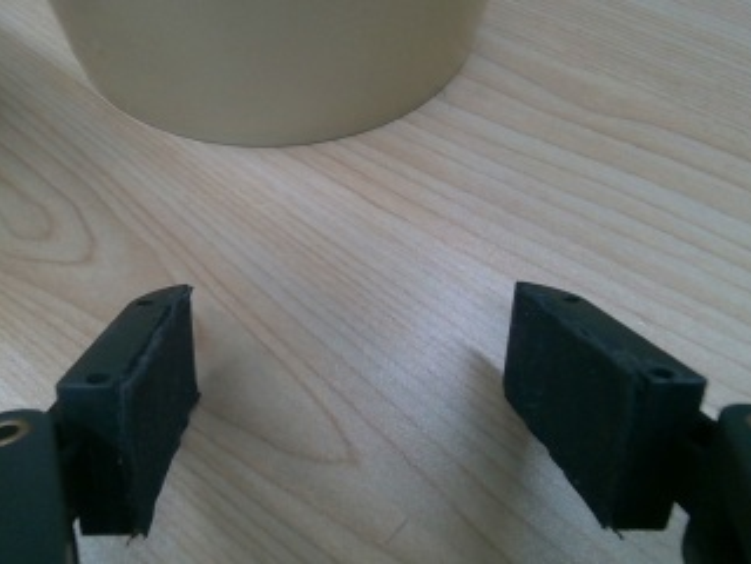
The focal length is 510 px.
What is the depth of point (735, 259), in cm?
12.0
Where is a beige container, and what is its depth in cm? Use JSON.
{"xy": [235, 71], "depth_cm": 12.0}
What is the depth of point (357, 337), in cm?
11.1
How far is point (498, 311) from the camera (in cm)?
11.4
